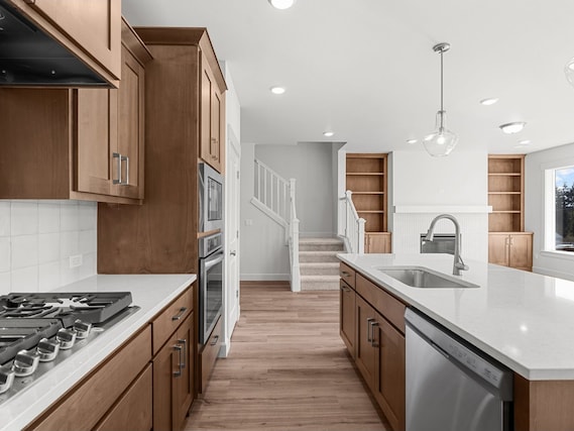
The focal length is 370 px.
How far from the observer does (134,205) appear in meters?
2.20

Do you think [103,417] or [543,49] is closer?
[103,417]

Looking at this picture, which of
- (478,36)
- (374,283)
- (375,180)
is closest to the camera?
(374,283)

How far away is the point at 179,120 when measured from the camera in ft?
7.27

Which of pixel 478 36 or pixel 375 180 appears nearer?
pixel 478 36

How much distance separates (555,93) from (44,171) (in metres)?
4.80

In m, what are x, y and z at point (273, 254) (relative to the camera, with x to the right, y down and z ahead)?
(-0.25, 0.73, 6.89)

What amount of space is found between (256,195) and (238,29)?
4.61 metres

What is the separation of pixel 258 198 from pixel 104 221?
4916mm

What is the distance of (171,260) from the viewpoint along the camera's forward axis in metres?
2.21

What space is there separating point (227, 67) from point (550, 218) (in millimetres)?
7337

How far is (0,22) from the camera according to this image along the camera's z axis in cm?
102

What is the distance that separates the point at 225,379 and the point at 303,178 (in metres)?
5.87

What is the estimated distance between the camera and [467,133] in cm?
606

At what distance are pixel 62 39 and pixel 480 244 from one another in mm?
8300

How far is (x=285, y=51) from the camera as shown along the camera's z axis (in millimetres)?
2988

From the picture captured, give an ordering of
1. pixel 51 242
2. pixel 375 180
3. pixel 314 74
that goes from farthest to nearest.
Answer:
pixel 375 180, pixel 314 74, pixel 51 242

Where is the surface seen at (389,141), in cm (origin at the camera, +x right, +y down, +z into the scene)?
(186, -133, 677)

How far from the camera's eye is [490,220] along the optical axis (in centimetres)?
846

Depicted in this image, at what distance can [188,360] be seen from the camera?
207 cm

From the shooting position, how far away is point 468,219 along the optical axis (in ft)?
25.5

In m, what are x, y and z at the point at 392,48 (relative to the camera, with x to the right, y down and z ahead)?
(0.83, -1.31, 2.95)
